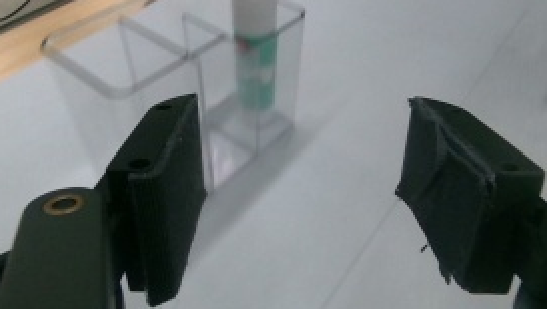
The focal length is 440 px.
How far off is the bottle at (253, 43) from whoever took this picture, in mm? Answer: 222
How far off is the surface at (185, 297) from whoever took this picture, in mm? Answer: 220
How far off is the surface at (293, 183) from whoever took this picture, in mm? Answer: 275
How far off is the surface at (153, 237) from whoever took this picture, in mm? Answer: 84
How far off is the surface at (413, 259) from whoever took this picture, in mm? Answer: 239
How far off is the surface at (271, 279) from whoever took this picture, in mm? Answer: 228
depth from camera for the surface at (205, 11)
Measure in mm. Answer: 260
